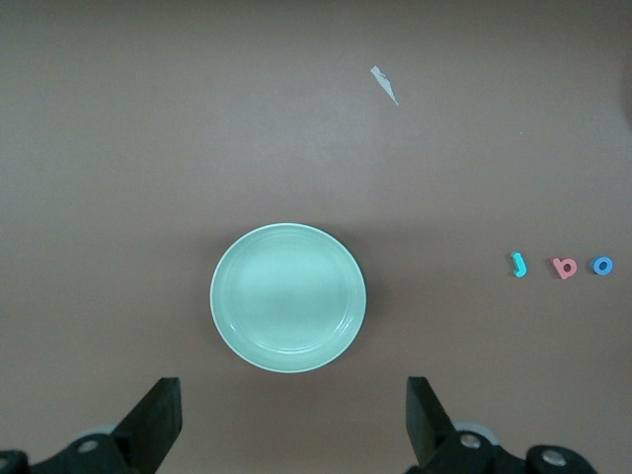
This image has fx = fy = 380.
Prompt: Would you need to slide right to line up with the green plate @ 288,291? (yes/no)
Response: No

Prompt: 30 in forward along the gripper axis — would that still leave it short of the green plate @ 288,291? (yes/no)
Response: No

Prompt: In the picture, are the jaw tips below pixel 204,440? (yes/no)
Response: No

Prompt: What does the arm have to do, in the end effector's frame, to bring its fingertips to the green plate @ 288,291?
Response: 1.2 in to the left, 1.3 in down, 13.4 in forward

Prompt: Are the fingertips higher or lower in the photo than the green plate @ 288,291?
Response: Lower

